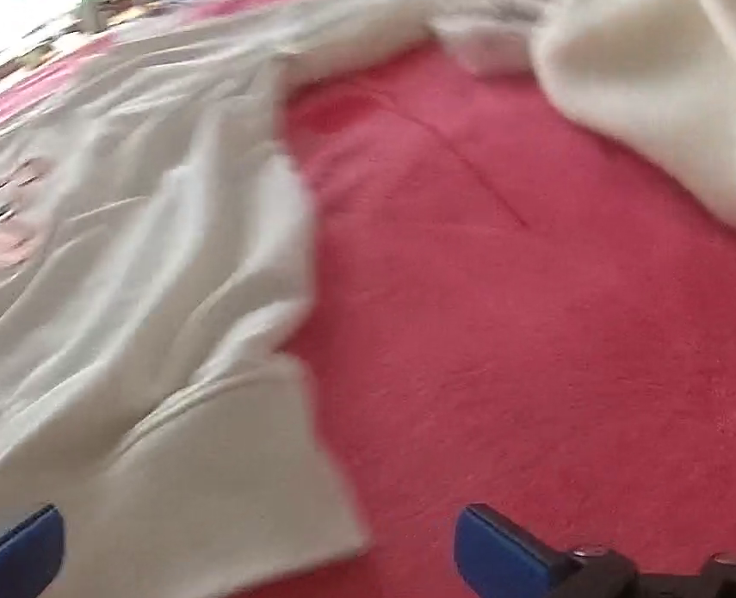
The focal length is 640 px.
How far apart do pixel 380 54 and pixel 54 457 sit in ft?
1.024

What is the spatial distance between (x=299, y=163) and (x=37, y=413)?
18.9 centimetres

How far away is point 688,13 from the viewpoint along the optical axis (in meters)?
0.240

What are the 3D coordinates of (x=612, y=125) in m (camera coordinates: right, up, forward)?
(0.114, 0.082, 0.275)

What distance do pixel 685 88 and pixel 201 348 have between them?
222mm

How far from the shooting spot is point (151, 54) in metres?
0.504

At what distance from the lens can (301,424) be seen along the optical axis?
7.27 inches

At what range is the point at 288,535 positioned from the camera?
0.555 ft

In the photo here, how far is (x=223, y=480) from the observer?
17.7 centimetres

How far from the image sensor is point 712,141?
225mm

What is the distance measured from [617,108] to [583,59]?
36 mm

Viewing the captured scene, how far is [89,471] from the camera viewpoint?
187 mm

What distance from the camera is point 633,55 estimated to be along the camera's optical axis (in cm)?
26.4

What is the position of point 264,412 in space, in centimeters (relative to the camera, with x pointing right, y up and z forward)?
(-3.0, -3.3, 18.5)
